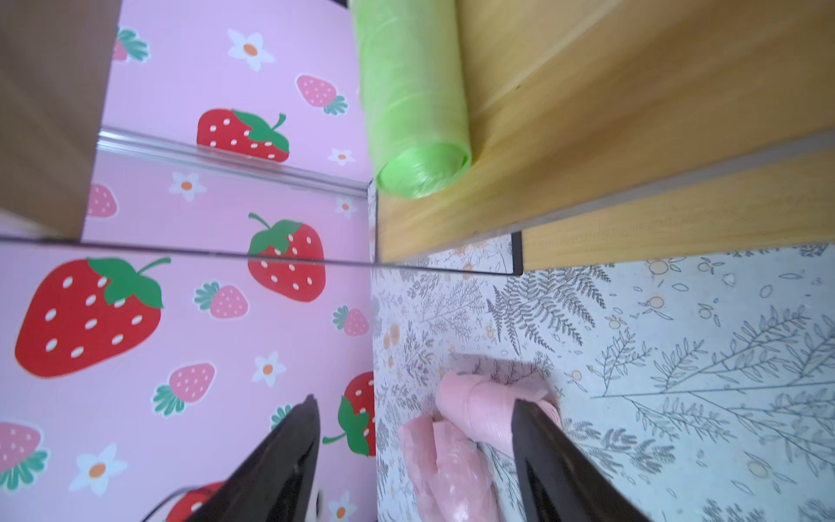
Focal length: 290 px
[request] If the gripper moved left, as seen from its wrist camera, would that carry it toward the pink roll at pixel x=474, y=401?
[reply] no
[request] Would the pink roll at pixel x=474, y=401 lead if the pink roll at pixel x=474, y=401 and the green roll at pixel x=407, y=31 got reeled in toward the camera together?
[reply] no
